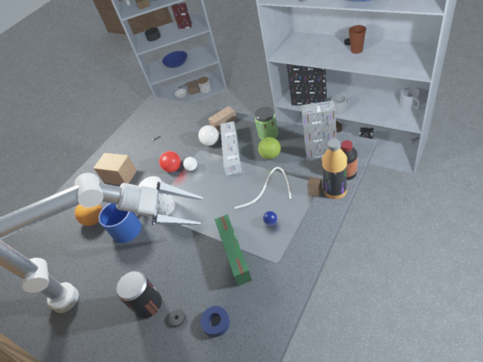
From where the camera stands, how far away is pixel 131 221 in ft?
3.578

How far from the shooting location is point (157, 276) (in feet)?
3.355

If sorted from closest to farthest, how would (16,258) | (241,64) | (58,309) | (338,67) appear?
(16,258), (58,309), (338,67), (241,64)

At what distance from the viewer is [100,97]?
3323 mm

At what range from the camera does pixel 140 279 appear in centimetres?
89.7

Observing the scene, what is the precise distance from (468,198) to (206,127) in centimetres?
147.8

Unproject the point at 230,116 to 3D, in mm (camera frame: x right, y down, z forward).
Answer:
(-38, -225, 1359)

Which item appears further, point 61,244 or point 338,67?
point 338,67

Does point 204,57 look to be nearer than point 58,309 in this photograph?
No

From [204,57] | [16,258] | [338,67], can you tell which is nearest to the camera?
[16,258]

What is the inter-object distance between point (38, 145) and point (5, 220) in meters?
2.518

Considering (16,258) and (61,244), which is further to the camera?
(61,244)

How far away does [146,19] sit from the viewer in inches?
146.63

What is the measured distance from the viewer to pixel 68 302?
3.246 feet

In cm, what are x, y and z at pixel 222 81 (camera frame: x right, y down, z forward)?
(-15.2, -78.9, 308.0)

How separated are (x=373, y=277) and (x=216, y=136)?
1.055 meters

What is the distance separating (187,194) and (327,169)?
1.192 ft

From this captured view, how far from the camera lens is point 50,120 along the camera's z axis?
3.248m

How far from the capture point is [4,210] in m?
2.631

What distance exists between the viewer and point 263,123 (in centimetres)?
121.7

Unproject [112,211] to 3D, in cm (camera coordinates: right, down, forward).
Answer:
(-37.4, 8.9, 113.5)

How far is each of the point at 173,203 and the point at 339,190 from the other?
47.9 centimetres

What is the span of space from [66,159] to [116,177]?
1.839 metres
